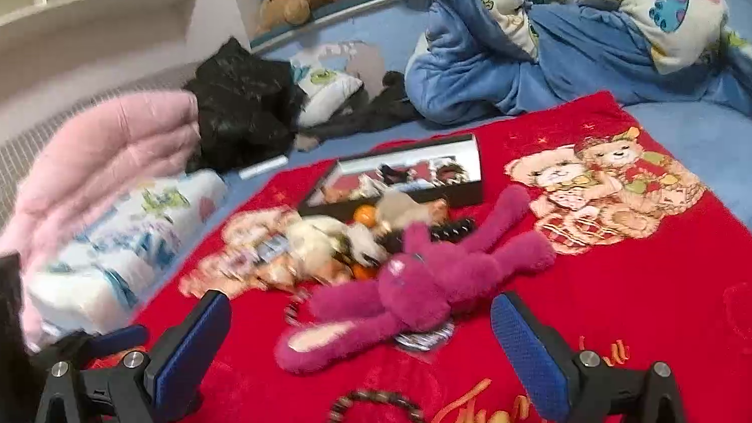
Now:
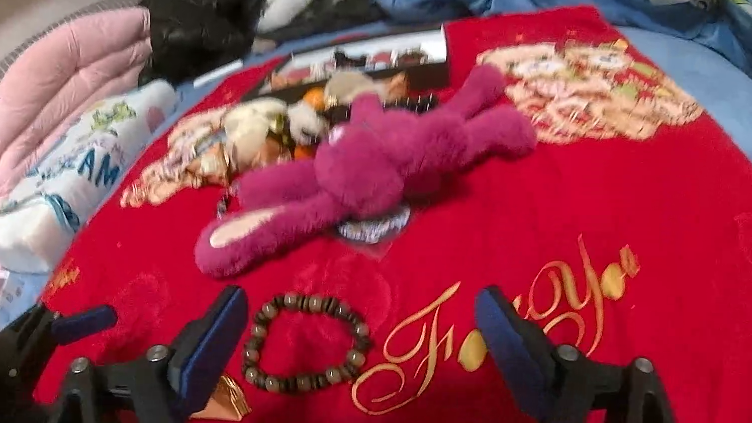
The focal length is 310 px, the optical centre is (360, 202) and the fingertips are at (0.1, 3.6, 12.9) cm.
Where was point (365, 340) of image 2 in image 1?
[420, 421]
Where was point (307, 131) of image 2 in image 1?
[368, 255]
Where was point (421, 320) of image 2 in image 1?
[462, 406]
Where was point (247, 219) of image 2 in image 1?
[323, 330]
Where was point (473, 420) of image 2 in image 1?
out of view
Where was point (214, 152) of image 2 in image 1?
[281, 262]
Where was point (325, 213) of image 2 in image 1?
[389, 329]
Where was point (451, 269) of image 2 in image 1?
[484, 368]
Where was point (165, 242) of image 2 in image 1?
[238, 338]
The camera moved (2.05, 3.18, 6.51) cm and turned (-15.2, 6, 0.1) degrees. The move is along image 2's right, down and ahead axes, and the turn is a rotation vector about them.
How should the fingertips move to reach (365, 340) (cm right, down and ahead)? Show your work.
Same point in image 1: (420, 421)
Lens distortion: too large to triangulate
Estimated depth ≈ 15.3 cm
Right of the camera ≈ 0.2 cm
Down from the camera ≈ 7.3 cm
Offset = (right, down, depth) - fingertips = (0.2, 7.3, 15.3) - (0.1, 3.6, 12.9) = (0.1, 3.7, 2.4) cm
If I closed now, would that point be between the fingertips? no
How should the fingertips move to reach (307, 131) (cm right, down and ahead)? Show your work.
Same point in image 1: (368, 255)
Lens distortion: too large to triangulate
Estimated depth ≈ 26.5 cm
Right of the camera ≈ -4.6 cm
Down from the camera ≈ -6.3 cm
Offset = (right, down, depth) - fingertips = (-4.6, -6.3, 26.5) - (0.1, 3.6, 12.9) = (-4.7, -9.9, 13.6) cm
If I closed now, would that point be between the fingertips? no
